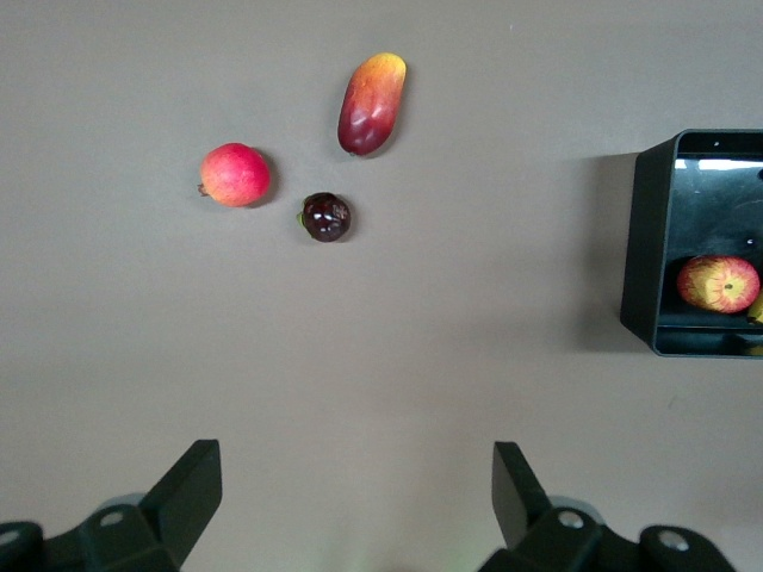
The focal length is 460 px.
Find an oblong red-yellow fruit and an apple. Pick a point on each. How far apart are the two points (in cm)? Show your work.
Oblong red-yellow fruit: at (374, 88), depth ≈ 52.0 cm
Apple: at (717, 283), depth ≈ 52.5 cm
Offset in the image plane ≈ 44.9 cm
Depth offset = 52.5 - 52.0 = 0.5 cm
Total distance = √(offset in the image plane² + depth offset²) = √(44.9² + 0.5²) = 44.9 cm
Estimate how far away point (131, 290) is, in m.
0.632
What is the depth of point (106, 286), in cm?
63.2
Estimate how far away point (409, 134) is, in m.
0.578
